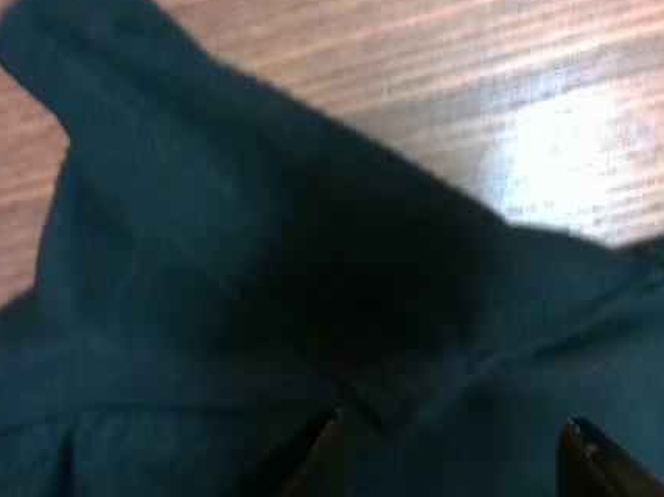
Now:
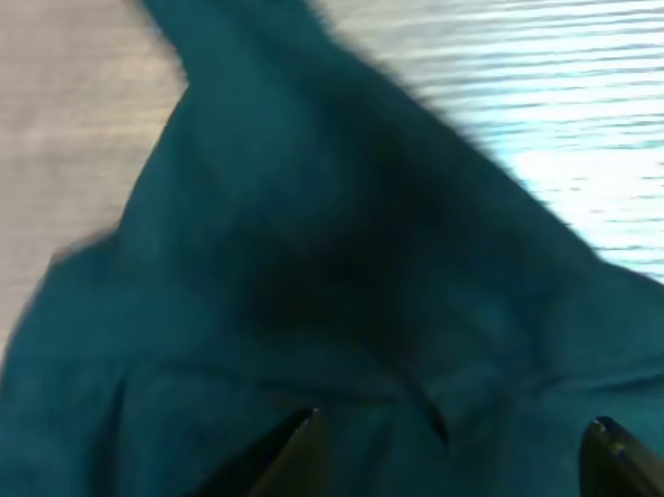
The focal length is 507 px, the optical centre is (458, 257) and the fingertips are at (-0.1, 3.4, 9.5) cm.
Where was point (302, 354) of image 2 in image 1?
[242, 377]
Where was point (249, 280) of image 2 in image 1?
[174, 315]
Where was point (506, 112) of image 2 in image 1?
[395, 92]
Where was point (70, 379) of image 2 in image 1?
[9, 445]
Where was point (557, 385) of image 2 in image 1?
[489, 358]
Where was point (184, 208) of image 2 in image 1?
[94, 259]
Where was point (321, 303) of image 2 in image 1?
[251, 323]
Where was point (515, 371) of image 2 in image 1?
[445, 354]
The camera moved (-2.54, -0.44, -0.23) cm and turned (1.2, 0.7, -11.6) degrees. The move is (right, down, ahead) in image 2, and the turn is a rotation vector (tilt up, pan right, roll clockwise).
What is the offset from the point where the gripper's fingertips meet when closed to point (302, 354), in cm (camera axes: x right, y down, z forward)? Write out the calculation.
Same point in image 1: (242, 377)
Lens distortion: small
Corrected for the turn = (242, 377) rotated by (-1.2, -0.7, 11.6) degrees = (213, 342)
Shift in x = 213 - 302 = -89 px
Pixels from centre = 213 - 458 = -245 px
Depth = (focal length · move right - pixels from centre · move ahead) / shift = (507 · (-2.54) - (-245) · (-0.23)) / (-89) = (-1287.78 - 56.35) / (-89) = -1344.13 / (-89) = 15.1 cm
Right of the camera = (x - centre x) · depth / focal length = (302 - 458) · 15.1 / 507 = -4.6 cm
Down from the camera = (y - centre y) · depth / focal length = (354 - 257) · 15.1 / 507 = 2.9 cm
From the fingertips = (right, down, depth) - fingertips = (-4.6, 2.9, 15.1) - (-0.1, 3.4, 9.5) = (-4.5, -0.5, 5.6) cm
Between the fingers? no
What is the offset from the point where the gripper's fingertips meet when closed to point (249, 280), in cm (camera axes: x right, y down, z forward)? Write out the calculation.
Same point in image 1: (174, 315)
Lens distortion: small
Corrected for the turn = (174, 315) rotated by (-1.2, -0.7, 11.6) degrees = (158, 267)
Shift in x = 158 - 249 = -91 px
Pixels from centre = 158 - 458 = -300 px
Depth = (focal length · move right - pixels from centre · move ahead) / shift = (507 · (-2.54) - (-300) · (-0.23)) / (-91) = (-1287.78 - 69) / (-91) = -1356.78 / (-91) = 14.9 cm
Right of the camera = (x - centre x) · depth / focal length = (249 - 458) · 14.9 / 507 = -6.1 cm
Down from the camera = (y - centre y) · depth / focal length = (280 - 257) · 14.9 / 507 = 0.7 cm
From the fingertips = (right, down, depth) - fingertips = (-6.1, 0.7, 14.9) - (-0.1, 3.4, 9.5) = (-6.0, -2.7, 5.4) cm
Between the fingers? no
